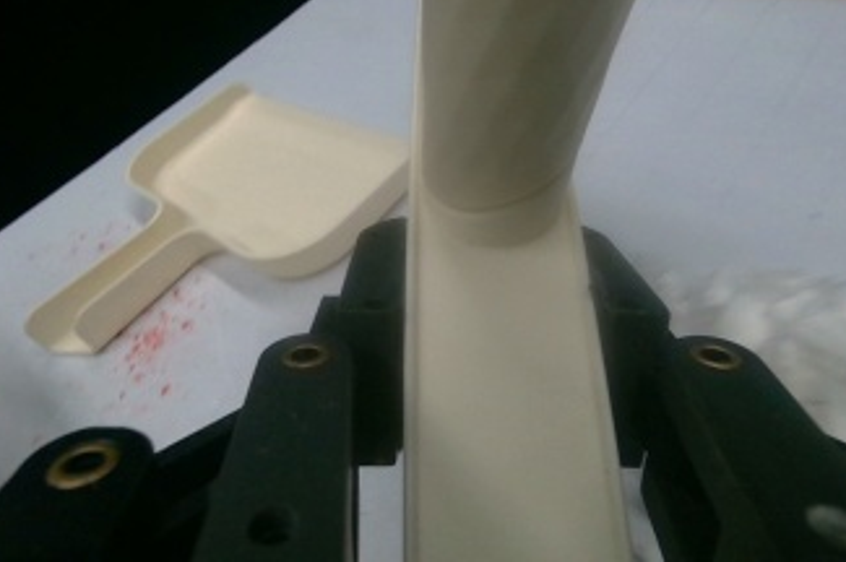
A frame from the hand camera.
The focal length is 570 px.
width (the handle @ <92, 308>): 1.2 in
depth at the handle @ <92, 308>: 9.7 in
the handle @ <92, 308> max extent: 3.4 in
